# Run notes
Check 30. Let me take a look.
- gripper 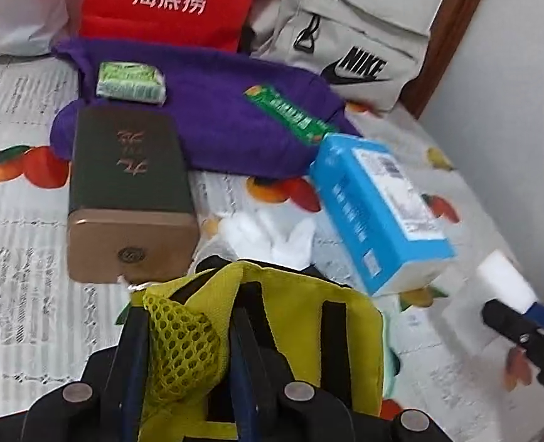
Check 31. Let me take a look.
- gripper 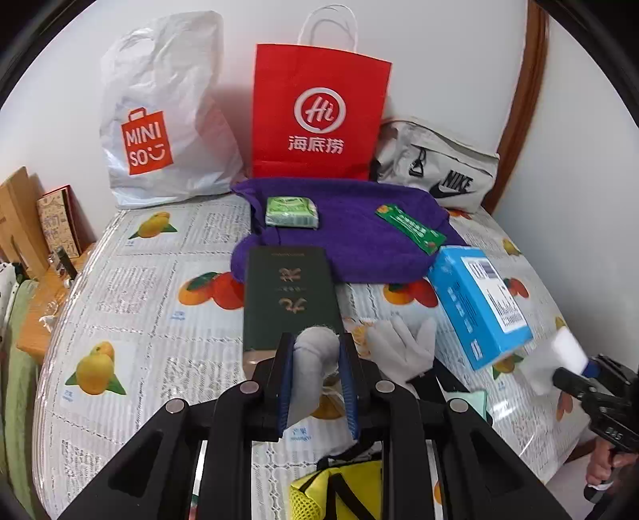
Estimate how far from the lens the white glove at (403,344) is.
0.228 m

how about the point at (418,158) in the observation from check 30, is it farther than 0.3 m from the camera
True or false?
true

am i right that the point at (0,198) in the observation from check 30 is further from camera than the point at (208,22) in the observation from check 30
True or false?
false

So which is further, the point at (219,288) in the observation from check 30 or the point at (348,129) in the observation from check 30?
the point at (348,129) in the observation from check 30

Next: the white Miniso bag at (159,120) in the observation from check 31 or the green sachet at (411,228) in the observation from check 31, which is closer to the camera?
the white Miniso bag

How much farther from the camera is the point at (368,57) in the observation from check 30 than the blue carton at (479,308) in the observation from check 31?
0.352 m

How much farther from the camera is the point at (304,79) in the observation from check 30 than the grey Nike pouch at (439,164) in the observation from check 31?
0.115 m

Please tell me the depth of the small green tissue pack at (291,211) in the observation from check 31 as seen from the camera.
0.330 m

